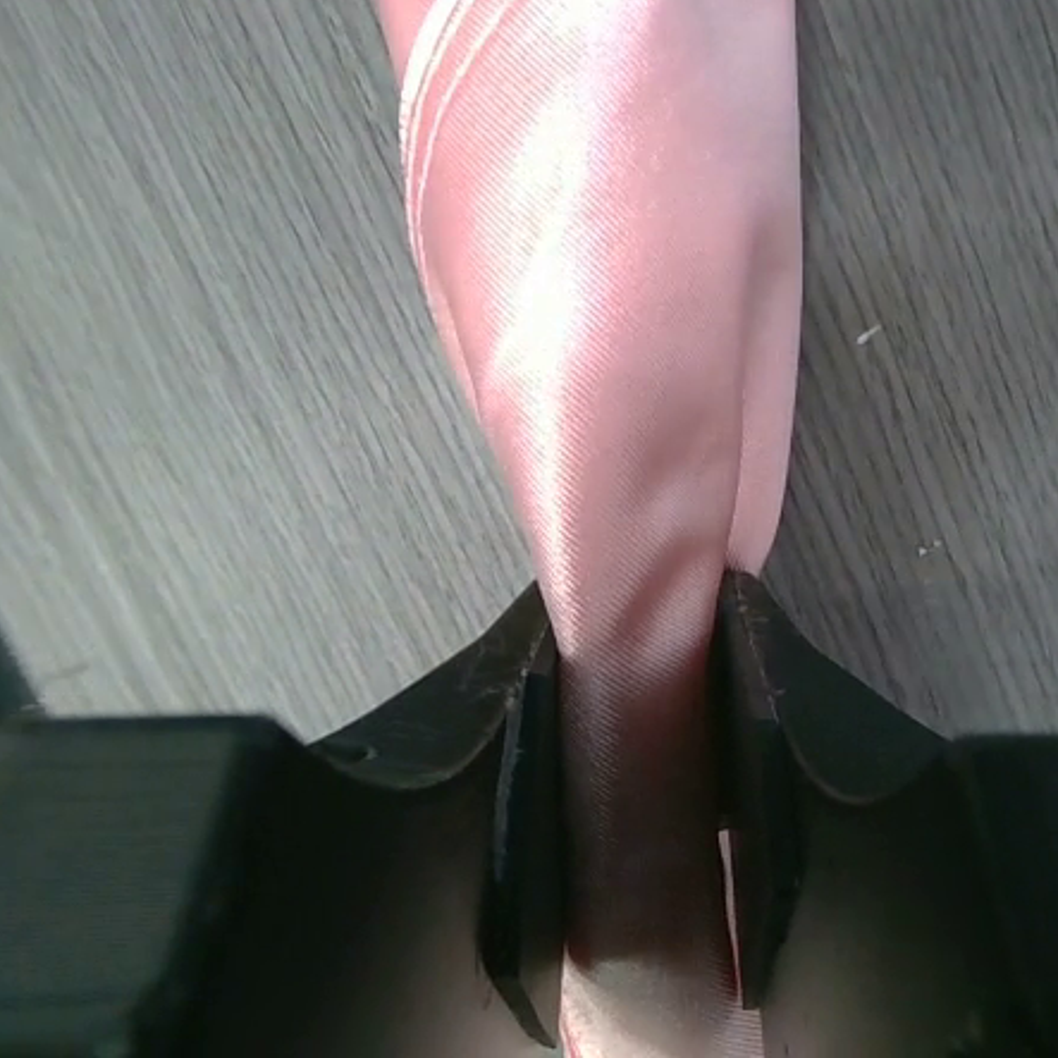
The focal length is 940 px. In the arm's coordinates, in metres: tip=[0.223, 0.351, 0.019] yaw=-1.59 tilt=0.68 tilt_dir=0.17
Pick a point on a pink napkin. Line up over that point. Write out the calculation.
Pink napkin: pixel (595, 60)
Where the gripper would land: (652, 596)
Offset right in the picture ≈ -0.003 m
Offset up in the picture ≈ 0.075 m
Picture right, in the arm's axes = (cos(yaw), sin(yaw)) = (cos(-1.59), sin(-1.59)) = (-0.019, -1.000)
Picture up, in the arm's axes = (-sin(yaw), cos(yaw)) = (1.000, -0.019)
Move = offset right * picture right + offset up * picture up = -0.003 * (-0.019, -1.000) + 0.075 * (1.000, -0.019) = (0.075, 0.002) m
New position = tip + move = (0.223, 0.351) + (0.075, 0.002) = (0.298, 0.353) m
Distance to move = sqrt(0.075^2 + 0.002^2) = 0.075 m
Already lined up (within 0.02 m)? 0.075 >= 0.02, so no
